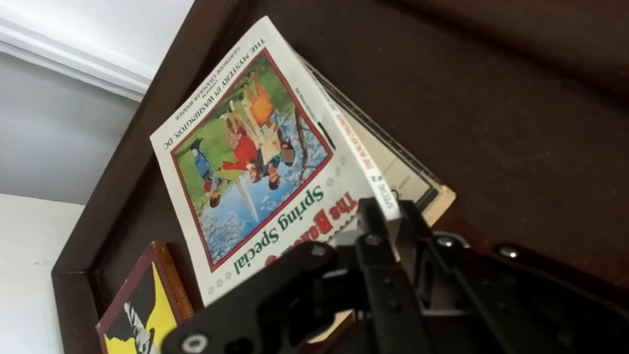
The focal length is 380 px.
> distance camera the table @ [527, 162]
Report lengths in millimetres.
168 mm
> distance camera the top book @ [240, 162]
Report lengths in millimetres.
251 mm
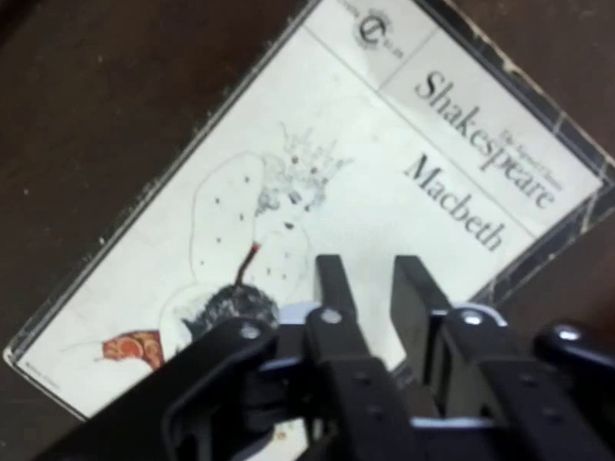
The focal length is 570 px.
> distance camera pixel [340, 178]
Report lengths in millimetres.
177 mm
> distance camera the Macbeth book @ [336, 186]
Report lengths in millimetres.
177 mm
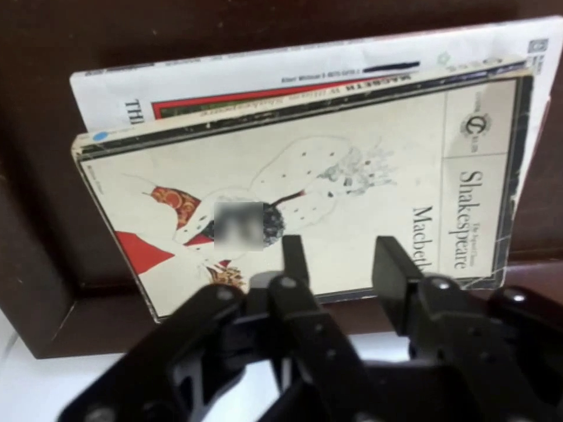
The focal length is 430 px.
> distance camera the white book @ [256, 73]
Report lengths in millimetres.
171 mm
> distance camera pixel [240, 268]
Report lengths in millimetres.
208 mm
